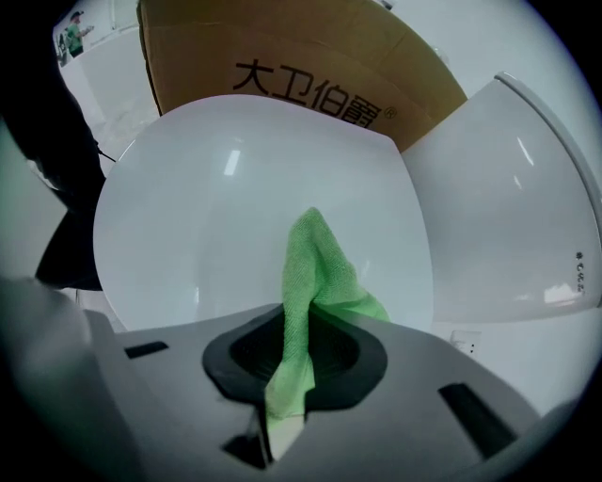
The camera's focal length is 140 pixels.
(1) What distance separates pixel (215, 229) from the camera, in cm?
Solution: About 11.1cm
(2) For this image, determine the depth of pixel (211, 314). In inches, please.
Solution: About 3.6in
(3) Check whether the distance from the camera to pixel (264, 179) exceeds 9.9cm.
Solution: Yes
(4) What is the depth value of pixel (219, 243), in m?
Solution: About 0.109m
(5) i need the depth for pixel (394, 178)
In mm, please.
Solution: About 188mm
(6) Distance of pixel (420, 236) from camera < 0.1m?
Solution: No
